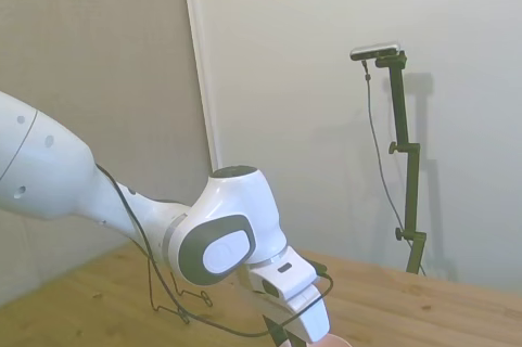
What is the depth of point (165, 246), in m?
0.555
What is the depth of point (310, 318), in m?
0.571
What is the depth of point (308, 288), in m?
0.585
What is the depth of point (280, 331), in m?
0.700
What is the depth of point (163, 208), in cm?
61.6
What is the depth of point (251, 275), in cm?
60.1
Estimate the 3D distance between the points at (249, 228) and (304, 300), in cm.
12.6
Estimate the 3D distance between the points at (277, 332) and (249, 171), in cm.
29.4
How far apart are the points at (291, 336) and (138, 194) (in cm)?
31.4
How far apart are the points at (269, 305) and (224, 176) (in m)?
0.222
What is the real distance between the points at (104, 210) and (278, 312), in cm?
29.2
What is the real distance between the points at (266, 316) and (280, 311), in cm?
7.8
